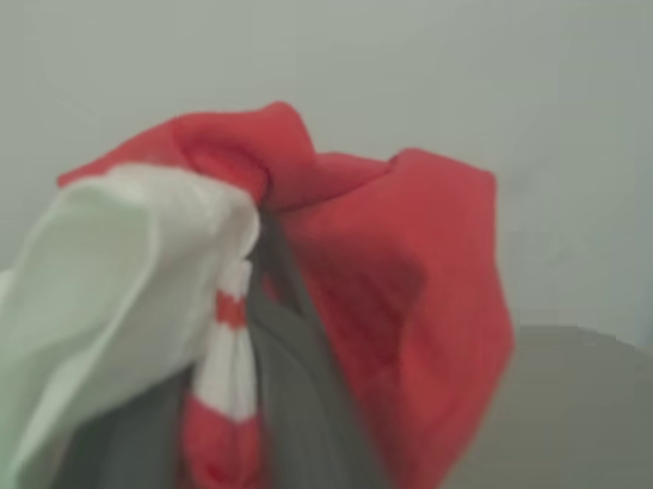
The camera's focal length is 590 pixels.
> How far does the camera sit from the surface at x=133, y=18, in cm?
47 centimeters
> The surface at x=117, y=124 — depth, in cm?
51 centimeters
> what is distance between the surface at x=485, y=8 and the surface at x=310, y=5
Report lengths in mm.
218 millimeters
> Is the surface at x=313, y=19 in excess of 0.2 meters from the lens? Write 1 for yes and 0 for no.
1
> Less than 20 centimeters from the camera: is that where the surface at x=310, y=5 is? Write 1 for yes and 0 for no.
0
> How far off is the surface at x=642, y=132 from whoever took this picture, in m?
0.87 meters
